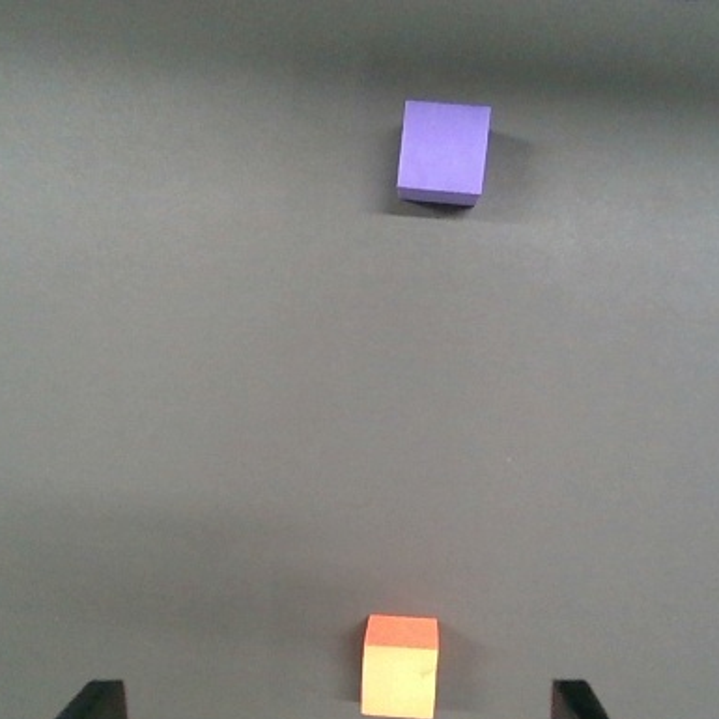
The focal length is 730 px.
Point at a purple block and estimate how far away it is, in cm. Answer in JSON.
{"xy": [445, 135], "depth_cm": 50.9}
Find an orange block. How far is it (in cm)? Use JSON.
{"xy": [398, 643], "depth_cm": 59.0}
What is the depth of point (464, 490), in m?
0.613
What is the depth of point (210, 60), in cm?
56.4
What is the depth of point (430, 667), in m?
0.581
